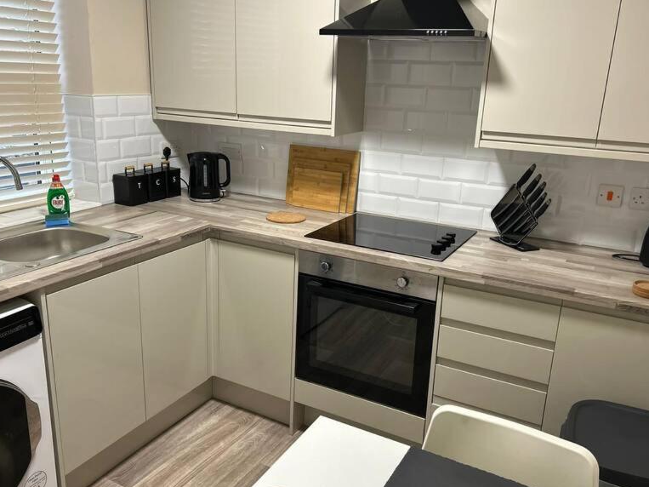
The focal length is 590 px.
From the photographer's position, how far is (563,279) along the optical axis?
6.63 feet

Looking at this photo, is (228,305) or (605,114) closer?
(605,114)

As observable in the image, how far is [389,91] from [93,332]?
1627 millimetres

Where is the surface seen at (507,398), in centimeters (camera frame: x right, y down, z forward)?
(67, 56, 214)

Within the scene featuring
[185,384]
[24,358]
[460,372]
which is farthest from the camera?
[185,384]

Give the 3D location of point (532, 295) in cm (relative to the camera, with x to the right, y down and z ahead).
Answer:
(71, 18, 202)

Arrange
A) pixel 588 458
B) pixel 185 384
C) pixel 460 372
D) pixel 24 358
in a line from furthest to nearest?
pixel 185 384
pixel 460 372
pixel 24 358
pixel 588 458

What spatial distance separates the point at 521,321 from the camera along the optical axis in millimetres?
2043

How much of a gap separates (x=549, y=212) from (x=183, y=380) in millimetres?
1764

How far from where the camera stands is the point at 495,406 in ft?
7.13

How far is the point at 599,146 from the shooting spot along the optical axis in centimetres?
206

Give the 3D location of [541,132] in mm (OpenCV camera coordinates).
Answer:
(783, -401, 2132)

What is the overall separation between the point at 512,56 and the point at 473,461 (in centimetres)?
142

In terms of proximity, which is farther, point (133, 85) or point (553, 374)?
point (133, 85)

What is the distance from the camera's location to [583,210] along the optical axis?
2417 millimetres

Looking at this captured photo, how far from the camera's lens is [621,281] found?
2.04 m

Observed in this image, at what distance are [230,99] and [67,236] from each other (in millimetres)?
951

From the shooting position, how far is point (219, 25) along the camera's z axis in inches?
106

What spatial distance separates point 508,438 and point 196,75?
7.10ft

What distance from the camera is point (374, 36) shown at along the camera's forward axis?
2104mm

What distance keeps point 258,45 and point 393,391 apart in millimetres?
1600

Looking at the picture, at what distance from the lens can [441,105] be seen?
8.49ft
